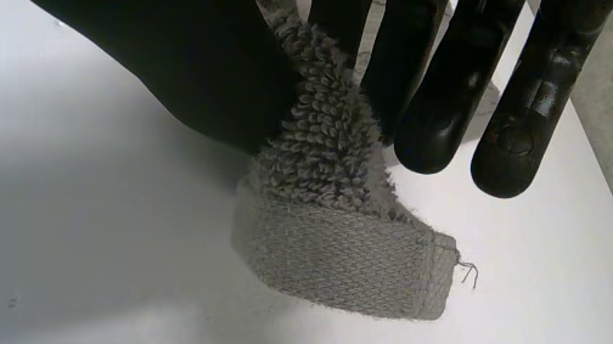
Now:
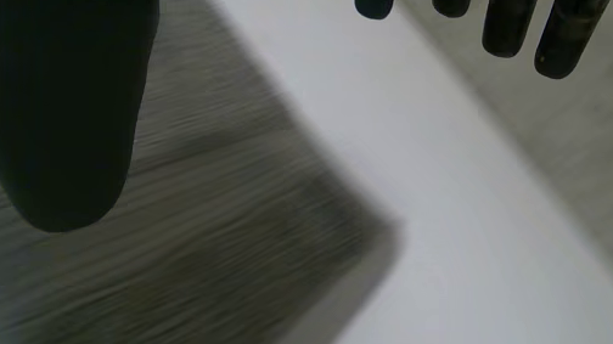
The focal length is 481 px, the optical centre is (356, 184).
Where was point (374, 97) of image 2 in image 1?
[560, 223]
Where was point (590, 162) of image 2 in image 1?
out of view
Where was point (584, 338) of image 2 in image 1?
out of view
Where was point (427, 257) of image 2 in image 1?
out of view
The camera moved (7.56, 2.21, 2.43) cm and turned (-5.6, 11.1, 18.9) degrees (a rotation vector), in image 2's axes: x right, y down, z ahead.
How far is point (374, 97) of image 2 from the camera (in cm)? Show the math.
Same point in image 1: (560, 223)
Lens distortion: small
Corrected for the turn = (560, 223) rotated by (5.6, -11.1, -18.9) degrees = (453, 126)
Parallax in x = 453 - 374 = 79 px
Pixels from centre = 453 - 356 = 97 px
Depth = (focal length · move right - pixels from centre · move ahead) / parallax = (481 · 7.56 - 97 · 2.43) / 79 = (3636.36 - 235.71) / 79 = 3400.65 / 79 = 43.0 cm
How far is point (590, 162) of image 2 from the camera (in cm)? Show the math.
Same point in image 1: out of view, so can't triangulate
Depth ≈ 59.3 cm
